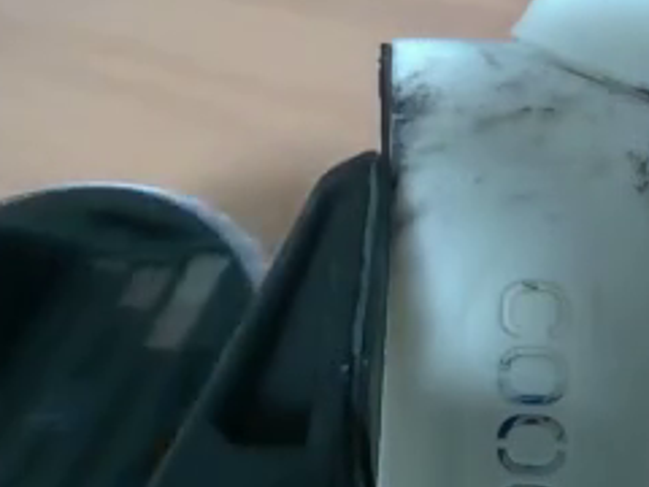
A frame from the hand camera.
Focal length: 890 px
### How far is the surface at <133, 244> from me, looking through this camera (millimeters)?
About 313 mm.

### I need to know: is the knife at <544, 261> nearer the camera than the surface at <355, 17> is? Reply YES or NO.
YES.

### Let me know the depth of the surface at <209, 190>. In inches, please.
About 23 in.

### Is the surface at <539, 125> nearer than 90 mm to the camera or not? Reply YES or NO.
NO.

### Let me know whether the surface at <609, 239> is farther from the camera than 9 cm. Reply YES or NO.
YES.

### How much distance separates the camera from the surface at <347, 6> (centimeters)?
About 66 cm.

